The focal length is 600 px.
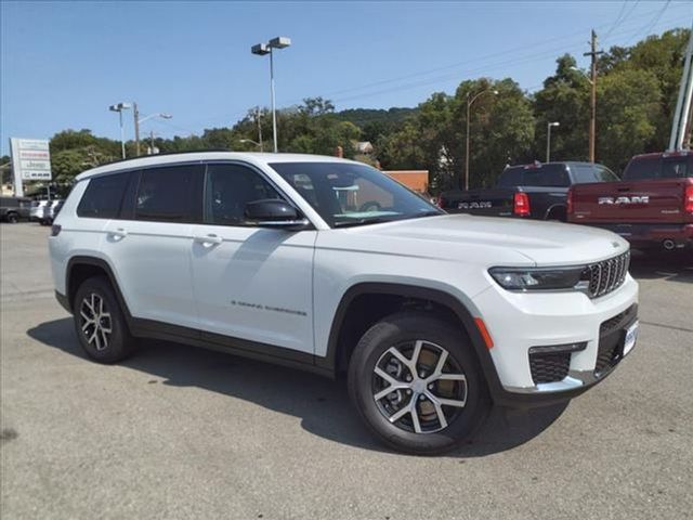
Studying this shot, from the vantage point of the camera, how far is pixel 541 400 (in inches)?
124

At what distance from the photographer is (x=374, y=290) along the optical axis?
3518mm

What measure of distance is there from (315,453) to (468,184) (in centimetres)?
5382

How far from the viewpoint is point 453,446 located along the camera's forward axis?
3.39 meters

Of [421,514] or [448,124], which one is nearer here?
[421,514]

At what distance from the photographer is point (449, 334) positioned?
10.9 feet

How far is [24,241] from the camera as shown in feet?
77.7

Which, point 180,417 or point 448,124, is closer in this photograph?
point 180,417

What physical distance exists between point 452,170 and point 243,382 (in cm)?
5753

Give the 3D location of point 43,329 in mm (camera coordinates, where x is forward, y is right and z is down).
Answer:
(7086, -3561, 822)

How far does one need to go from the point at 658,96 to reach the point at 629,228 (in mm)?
46700

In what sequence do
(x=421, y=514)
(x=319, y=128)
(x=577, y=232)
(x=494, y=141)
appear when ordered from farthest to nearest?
(x=319, y=128) > (x=494, y=141) > (x=577, y=232) > (x=421, y=514)

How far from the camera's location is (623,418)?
386 cm

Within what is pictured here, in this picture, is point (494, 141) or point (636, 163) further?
point (494, 141)

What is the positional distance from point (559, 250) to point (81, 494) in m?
2.83

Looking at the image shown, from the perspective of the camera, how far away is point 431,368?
3.43 metres

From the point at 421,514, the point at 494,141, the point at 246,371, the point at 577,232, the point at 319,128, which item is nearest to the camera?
the point at 421,514

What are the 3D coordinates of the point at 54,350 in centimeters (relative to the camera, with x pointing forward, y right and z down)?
(609, -295, 91)

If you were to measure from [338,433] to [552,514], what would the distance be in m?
1.43

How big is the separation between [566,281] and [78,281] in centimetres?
455

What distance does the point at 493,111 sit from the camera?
183 feet

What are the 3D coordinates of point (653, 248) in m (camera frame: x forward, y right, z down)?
(9.23, 4.70, -0.17)

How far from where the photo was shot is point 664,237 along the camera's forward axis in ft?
28.8
